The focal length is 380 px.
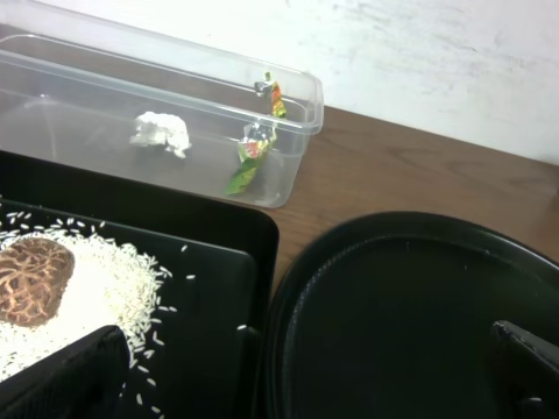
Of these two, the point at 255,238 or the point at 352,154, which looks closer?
the point at 255,238

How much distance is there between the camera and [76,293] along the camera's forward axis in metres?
0.258

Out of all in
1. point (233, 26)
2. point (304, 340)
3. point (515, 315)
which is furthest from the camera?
point (233, 26)

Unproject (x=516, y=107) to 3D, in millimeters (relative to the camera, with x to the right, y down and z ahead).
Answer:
(379, -163, 574)

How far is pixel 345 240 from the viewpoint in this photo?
345mm

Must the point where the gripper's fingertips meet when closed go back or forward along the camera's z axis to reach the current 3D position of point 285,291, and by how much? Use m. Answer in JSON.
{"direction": "forward", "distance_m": 0.178}

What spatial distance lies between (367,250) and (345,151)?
18.7 centimetres

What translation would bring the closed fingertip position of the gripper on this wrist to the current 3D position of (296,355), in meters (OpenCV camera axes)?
(0.006, 0.066, 0.162)

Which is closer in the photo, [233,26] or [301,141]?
[301,141]

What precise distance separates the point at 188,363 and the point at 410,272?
20.8 cm

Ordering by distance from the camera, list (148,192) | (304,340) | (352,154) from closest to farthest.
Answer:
(304,340), (148,192), (352,154)

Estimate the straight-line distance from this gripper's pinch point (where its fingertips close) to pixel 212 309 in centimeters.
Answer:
18.9

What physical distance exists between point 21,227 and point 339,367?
0.254 meters

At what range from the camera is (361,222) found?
358 millimetres

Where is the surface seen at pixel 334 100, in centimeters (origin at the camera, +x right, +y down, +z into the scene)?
(8.9, -17.3, 59.7)

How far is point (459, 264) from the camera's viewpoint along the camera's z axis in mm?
364

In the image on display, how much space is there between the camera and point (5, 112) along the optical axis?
0.332 metres

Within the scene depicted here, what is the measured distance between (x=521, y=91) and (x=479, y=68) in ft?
0.272

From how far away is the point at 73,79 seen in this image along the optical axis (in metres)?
0.299

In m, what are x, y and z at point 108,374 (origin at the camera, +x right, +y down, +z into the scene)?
(-0.039, 0.038, 0.090)

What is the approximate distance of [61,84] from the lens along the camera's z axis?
306mm

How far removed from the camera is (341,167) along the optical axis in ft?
1.525

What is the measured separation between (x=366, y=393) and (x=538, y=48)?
0.550 meters

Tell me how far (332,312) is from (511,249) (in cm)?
22.7

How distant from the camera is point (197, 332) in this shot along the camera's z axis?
0.843 feet

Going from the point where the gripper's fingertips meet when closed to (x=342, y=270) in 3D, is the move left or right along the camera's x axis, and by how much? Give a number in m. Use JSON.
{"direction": "right", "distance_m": 0.050}

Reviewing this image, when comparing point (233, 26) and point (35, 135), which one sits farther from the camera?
point (233, 26)
